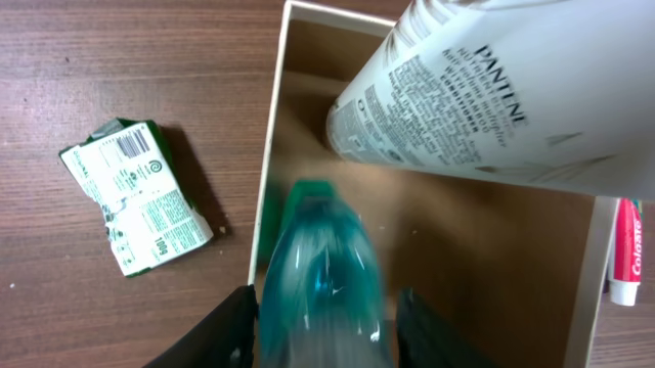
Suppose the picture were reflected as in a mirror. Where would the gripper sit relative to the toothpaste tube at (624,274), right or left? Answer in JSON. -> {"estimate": "right"}
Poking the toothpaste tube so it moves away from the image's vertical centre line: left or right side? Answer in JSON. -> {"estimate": "left"}
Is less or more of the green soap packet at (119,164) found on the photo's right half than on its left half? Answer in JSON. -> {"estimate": "less"}
